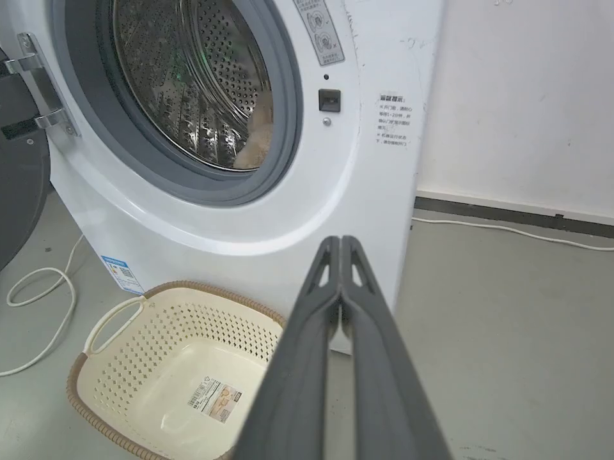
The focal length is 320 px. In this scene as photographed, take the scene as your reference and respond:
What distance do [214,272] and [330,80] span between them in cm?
37.8

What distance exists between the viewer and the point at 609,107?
0.603m

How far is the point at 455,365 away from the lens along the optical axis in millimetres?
573

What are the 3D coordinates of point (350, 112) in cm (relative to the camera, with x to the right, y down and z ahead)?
(4.3, -11.8, 31.1)

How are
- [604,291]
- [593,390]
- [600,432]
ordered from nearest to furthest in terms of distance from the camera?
[600,432]
[593,390]
[604,291]

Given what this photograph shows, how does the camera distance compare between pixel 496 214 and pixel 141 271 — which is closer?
pixel 141 271

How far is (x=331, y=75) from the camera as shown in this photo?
0.297 meters

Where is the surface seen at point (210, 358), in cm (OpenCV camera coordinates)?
(-18.8, 24.8, 62.3)

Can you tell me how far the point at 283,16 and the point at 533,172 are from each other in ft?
2.479

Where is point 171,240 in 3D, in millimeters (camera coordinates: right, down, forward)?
(-224, 17, 538)

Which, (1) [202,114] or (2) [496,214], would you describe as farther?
(2) [496,214]

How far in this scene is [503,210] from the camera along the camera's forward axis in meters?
0.832

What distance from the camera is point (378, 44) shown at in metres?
0.249

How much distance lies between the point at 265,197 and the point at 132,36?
32.1 cm

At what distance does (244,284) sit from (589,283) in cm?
78.0

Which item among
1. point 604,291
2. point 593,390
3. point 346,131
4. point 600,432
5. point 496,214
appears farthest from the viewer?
point 496,214

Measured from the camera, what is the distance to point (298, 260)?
0.450 meters

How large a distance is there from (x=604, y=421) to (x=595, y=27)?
72.2 cm

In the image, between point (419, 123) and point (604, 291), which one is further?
point (604, 291)

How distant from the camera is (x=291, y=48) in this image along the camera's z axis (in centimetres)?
29.9

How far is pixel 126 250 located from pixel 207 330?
21.7 centimetres

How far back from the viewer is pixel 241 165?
1.919 ft

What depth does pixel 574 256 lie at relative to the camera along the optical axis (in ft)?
2.427
